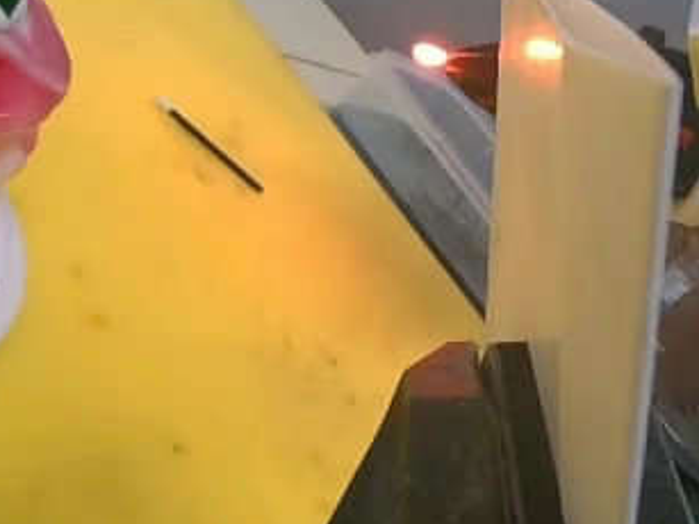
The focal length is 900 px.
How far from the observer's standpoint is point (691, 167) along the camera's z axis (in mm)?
374

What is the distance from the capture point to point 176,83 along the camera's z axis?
397 millimetres

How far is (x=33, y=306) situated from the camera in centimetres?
24.0

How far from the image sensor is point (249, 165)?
0.394 meters

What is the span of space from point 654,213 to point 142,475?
0.195 m

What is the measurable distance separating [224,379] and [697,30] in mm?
218

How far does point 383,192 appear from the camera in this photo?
487mm

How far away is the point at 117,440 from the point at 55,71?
90mm

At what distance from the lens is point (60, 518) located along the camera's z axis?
0.200m

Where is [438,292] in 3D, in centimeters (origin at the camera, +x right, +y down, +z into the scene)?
(4.4, 1.6, 44.2)

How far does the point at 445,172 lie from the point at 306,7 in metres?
0.277

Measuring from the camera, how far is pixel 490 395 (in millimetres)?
75

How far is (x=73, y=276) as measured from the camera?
0.260 metres

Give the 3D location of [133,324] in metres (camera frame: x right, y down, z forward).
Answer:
(-0.062, 0.018, 0.263)

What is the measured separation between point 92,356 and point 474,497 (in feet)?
0.639

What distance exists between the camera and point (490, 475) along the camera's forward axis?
0.213 feet

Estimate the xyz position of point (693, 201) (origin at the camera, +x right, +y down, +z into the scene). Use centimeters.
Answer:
(14.9, -2.6, 38.1)
